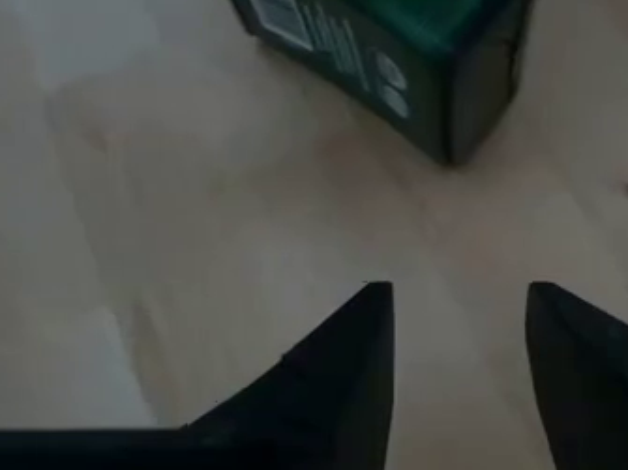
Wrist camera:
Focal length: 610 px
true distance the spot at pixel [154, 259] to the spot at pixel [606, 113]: 13.8 cm.
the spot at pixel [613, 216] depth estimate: 15.7 cm.
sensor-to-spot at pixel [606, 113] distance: 16.5 cm.
